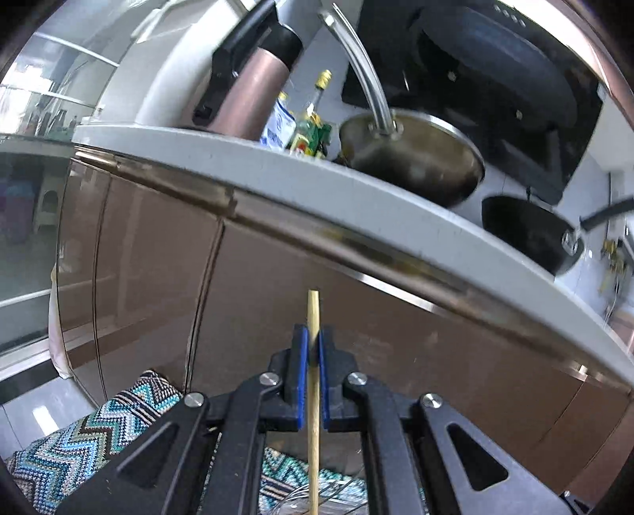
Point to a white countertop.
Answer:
[317, 185]

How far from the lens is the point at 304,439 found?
0.249 meters

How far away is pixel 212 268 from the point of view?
0.241m

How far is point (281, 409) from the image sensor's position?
0.231 ft

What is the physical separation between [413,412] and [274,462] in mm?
276

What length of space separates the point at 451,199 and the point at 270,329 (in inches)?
16.32

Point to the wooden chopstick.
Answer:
(312,427)

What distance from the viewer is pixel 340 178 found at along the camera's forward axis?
0.195 m

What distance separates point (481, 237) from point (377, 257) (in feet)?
0.323

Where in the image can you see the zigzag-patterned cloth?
(94,432)

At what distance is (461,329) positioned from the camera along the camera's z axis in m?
0.195

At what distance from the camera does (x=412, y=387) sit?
213 mm

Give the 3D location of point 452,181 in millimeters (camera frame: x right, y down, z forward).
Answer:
(257, -158, 379)

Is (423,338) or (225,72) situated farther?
(225,72)

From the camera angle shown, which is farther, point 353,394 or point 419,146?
point 419,146

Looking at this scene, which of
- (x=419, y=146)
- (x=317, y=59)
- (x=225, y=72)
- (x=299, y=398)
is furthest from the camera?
(x=317, y=59)

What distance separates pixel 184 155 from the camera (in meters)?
0.224

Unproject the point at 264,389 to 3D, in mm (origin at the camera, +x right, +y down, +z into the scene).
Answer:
(-17, 42, 75)

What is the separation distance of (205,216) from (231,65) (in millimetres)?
224

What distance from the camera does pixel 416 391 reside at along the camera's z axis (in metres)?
0.213
